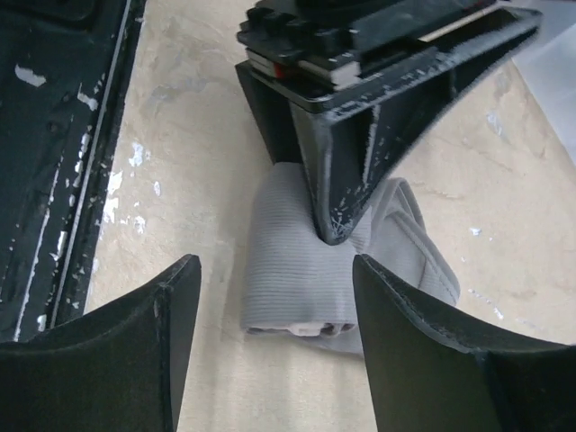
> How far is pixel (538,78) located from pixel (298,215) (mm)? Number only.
239
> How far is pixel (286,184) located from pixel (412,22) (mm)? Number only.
94
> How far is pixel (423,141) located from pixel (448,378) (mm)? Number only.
221
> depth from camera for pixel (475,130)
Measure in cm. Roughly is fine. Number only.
28
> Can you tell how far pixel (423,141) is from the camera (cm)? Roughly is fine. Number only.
26
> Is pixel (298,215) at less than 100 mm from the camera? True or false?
False
